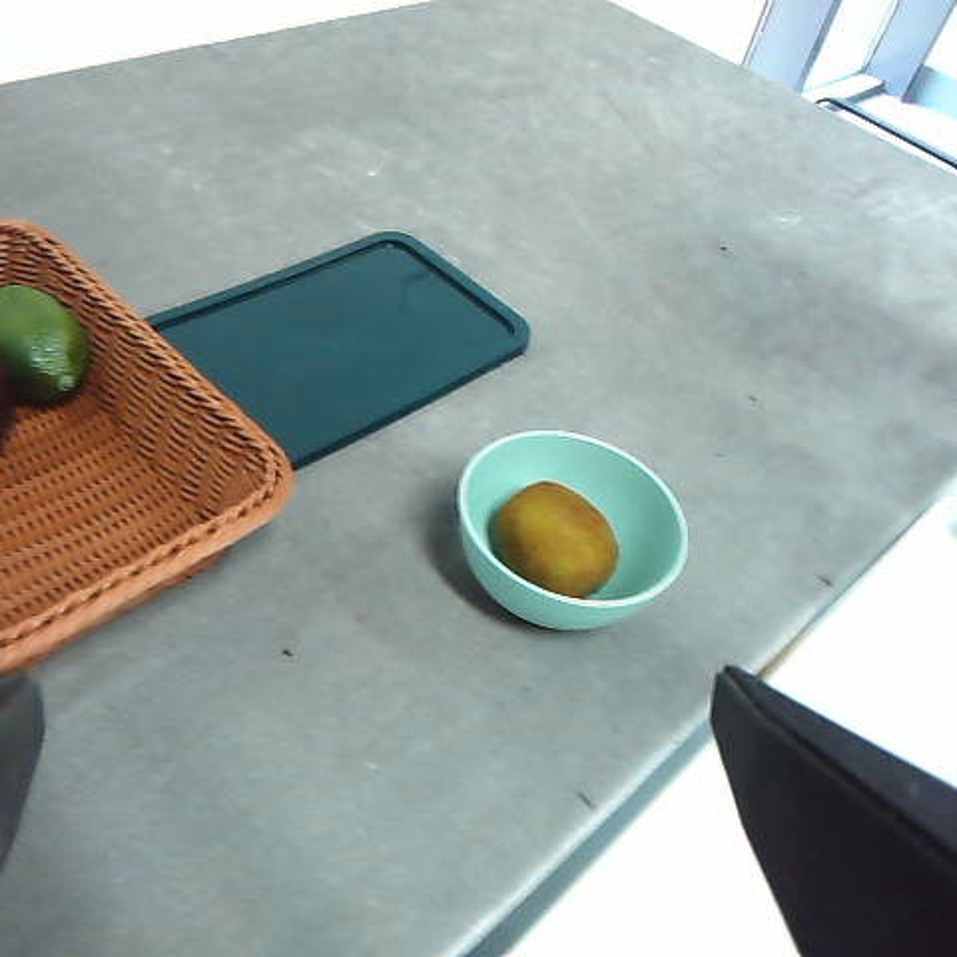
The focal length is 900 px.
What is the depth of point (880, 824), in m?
0.086
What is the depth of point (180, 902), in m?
0.368
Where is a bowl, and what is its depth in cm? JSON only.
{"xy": [638, 507], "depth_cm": 51.2}
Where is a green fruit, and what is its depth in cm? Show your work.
Position in the image: (32, 333)
Edge pixels: (2, 364), (69, 313)
Apparent span = √((69 − 2)² + (364 − 313)²) = 84 px
Physical span ≈ 4.6 cm
Distance from the camera = focal length × physical span / apparent span = 900 × 4.6 / 84 = 49.3 cm
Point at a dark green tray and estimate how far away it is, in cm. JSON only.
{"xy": [351, 337], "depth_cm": 62.9}
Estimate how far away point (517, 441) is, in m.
0.512
